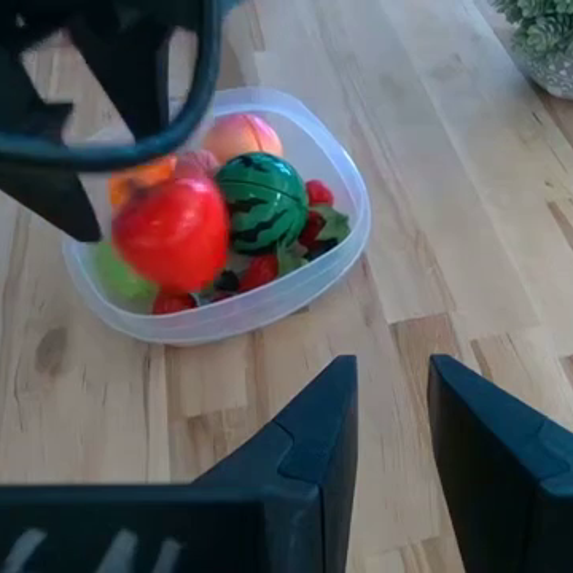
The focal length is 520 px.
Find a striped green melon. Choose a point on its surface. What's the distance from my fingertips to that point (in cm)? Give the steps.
Where the fingertips would meet: pixel (401, 378), depth ≈ 10.9 cm
Striped green melon: pixel (261, 183), depth ≈ 28.4 cm
Ahead = object depth - fingertip depth = 28.4 - 10.9 = 17.5 cm
Right of the fingertips ≈ -5.9 cm
Down from the fingertips ≈ -7.7 cm
Total distance = √(ahead² + right² + down²) = √(17.5² + (-5.9)² + (-7.7)²) = 20.0 cm
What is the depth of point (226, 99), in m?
0.371
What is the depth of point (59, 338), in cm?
30.7
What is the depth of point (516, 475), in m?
0.062
